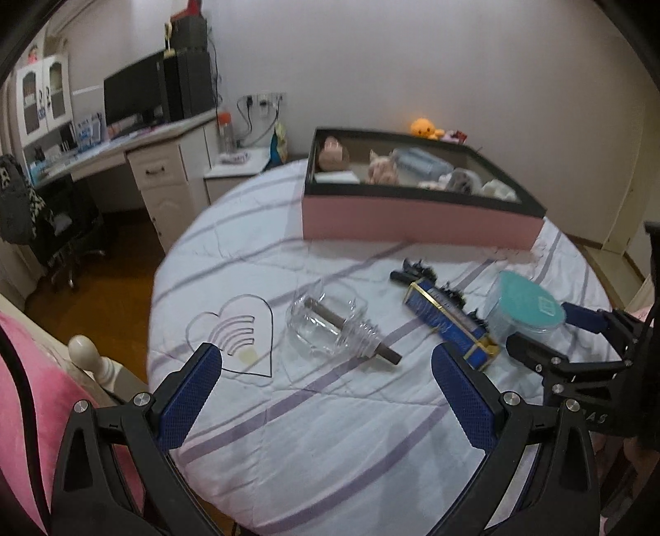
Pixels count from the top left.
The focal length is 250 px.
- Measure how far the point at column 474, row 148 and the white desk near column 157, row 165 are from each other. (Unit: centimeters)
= 171.9
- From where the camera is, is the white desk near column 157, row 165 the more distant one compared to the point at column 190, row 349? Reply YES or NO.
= YES.
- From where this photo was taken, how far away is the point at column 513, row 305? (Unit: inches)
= 5.5
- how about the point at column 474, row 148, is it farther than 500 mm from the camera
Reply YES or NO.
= YES.
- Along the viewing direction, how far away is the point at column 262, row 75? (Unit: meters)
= 1.027
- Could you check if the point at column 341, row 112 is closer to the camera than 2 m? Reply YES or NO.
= YES.
